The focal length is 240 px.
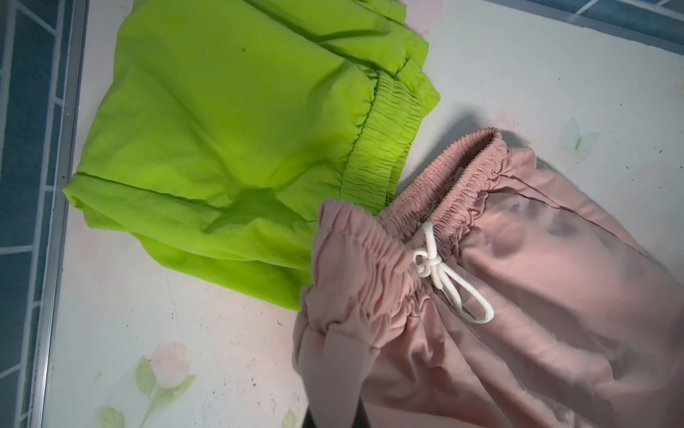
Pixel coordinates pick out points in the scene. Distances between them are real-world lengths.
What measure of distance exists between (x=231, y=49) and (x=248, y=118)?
1.99 inches

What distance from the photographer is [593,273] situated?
235 mm

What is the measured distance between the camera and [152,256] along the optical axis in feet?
0.754

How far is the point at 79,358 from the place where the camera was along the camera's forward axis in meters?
0.243

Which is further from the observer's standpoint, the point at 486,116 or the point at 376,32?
the point at 486,116

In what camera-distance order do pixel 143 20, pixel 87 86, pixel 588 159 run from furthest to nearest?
pixel 588 159
pixel 87 86
pixel 143 20

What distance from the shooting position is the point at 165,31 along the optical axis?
19.4 cm

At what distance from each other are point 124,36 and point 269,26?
0.380 ft

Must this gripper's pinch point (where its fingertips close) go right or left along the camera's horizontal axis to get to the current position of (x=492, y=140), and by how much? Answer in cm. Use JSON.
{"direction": "right", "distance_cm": 14.8}

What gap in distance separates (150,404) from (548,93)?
0.543 meters

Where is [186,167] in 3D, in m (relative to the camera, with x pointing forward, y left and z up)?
(0.197, 0.121, 0.048)

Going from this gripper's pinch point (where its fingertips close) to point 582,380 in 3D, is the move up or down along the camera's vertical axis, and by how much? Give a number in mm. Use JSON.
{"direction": "down", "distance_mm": 76}

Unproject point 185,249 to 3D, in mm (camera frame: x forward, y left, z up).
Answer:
(197, 122, -14)

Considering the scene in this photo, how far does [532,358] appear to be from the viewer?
218 mm

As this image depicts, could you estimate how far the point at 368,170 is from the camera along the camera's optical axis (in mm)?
216

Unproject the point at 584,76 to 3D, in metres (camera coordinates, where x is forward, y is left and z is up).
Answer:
(0.281, -0.292, 0.169)

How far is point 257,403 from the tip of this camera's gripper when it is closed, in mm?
222

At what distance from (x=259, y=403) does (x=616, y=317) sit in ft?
1.222

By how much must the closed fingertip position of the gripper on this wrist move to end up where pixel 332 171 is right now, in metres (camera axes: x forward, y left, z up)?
(0.121, 0.001, 0.100)

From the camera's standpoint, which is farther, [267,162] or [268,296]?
[268,296]

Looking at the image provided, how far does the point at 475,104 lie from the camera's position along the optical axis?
268 mm

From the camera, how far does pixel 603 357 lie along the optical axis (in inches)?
8.81

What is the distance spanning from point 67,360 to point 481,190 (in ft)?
1.467

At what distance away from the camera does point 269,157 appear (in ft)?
0.700

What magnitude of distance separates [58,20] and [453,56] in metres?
0.394

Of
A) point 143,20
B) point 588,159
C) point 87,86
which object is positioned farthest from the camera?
point 588,159
